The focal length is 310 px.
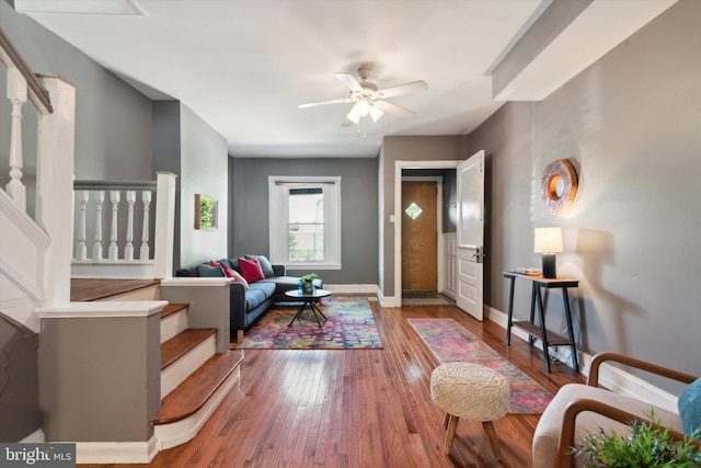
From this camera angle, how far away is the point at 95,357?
5.34 ft

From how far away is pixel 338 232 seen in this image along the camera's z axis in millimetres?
6438

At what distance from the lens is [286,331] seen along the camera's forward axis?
151 inches

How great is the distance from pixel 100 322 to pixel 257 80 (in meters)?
2.62

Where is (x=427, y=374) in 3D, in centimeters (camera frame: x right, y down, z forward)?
(67, 121, 269)

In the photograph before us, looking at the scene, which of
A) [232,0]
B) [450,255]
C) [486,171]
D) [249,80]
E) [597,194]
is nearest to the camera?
[232,0]

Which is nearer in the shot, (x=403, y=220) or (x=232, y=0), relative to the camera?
(x=232, y=0)

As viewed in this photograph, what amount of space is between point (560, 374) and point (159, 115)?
16.5 feet

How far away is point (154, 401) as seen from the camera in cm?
171

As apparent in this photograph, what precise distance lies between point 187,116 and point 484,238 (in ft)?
14.5

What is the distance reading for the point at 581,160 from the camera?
2.70 metres

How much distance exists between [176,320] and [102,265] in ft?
3.10

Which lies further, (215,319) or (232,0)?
(215,319)

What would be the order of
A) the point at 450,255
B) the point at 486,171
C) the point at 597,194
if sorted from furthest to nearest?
the point at 450,255 → the point at 486,171 → the point at 597,194

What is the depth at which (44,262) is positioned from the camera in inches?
64.5

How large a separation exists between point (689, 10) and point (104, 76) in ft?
15.1

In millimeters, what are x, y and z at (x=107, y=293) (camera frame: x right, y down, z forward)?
(-1645, 401, 2107)

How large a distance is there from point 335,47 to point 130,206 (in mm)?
2296

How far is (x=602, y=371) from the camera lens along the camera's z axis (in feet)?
8.07

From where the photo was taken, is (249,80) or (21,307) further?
(249,80)

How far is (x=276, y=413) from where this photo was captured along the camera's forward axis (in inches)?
82.1

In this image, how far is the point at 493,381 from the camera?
5.48 ft

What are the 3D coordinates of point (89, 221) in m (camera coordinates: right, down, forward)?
(-2.49, -0.11, 2.96)
